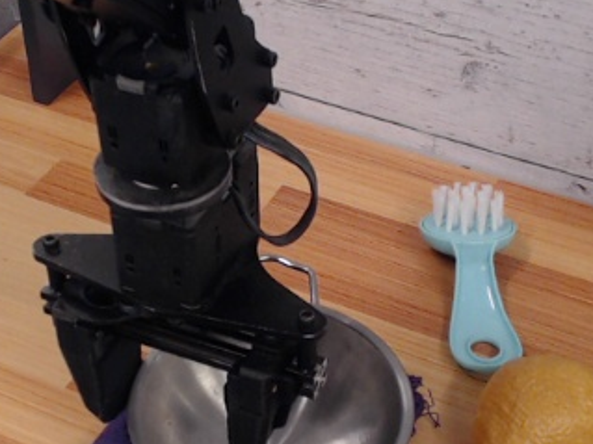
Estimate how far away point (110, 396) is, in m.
0.40
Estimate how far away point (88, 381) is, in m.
0.39
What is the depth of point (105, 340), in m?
0.38
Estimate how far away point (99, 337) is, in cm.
37.9
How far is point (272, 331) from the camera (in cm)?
34.3
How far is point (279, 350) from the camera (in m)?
0.35
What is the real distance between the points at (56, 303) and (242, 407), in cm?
7.1
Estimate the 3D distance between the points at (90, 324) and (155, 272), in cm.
4.1
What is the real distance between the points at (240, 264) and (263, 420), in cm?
5.1
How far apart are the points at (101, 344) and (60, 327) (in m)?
0.01
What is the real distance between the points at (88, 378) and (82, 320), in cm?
2.6
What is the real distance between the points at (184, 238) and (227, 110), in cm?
4.2
